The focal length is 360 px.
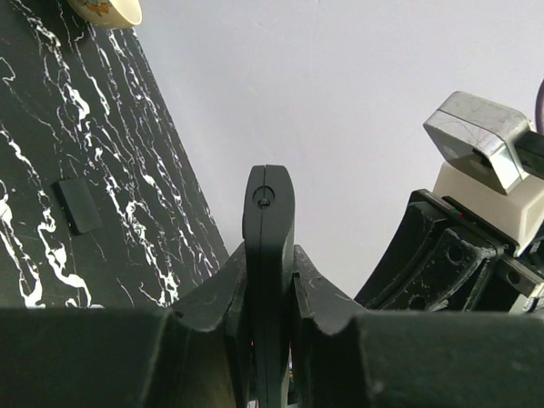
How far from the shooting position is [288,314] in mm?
104

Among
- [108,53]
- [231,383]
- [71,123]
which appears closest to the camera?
[231,383]

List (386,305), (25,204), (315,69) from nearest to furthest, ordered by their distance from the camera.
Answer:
(386,305) → (25,204) → (315,69)

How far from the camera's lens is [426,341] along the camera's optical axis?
0.032 meters

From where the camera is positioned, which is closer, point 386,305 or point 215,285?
point 215,285

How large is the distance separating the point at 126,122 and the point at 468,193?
1.528 ft

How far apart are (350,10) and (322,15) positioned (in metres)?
0.053

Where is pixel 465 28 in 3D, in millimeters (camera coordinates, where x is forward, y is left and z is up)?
(641, -354, 322)

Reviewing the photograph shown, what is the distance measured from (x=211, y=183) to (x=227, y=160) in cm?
6.1

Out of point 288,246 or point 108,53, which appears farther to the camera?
point 108,53

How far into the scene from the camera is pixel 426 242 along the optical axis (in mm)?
187

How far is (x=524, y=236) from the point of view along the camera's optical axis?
166mm

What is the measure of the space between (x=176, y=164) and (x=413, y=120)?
1.521 feet

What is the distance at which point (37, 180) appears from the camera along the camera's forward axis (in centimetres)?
32.5

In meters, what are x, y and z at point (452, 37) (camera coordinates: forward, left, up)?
(0.648, -0.334, 0.308)

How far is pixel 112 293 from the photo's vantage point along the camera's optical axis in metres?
0.370

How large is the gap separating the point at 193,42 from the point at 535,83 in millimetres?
655

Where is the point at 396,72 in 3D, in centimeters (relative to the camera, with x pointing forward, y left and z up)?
(67.7, -23.9, 25.3)

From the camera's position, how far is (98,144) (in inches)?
16.99

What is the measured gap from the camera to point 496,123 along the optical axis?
0.491 feet

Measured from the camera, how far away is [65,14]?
1.486 feet

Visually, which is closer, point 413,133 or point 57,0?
point 57,0

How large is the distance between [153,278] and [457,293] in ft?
1.222
